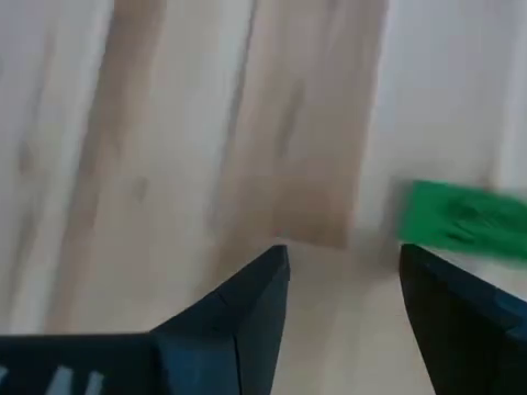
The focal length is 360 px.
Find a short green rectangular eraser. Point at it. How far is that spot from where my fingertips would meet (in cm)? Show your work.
Where the fingertips would meet: at (348, 258), depth ≈ 10.9 cm
Short green rectangular eraser: at (495, 224), depth ≈ 11.2 cm
Ahead = object depth - fingertip depth = 11.2 - 10.9 = 0.3 cm
Right of the fingertips ≈ 4.7 cm
Down from the fingertips ≈ -1.0 cm
Total distance = sqrt(ahead^2 + right^2 + down^2) = sqrt(0.3^2 + 4.7^2 + (-1.0)^2) = 4.8 cm
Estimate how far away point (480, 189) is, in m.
0.115
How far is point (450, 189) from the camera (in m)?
0.113
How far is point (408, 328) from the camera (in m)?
0.113
